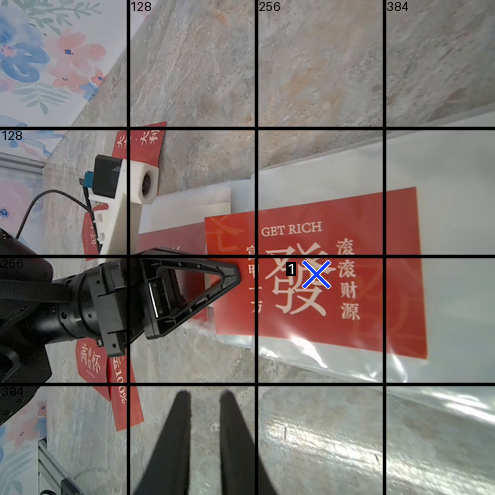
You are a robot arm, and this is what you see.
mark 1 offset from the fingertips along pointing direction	4.2 inches
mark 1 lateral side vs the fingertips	right
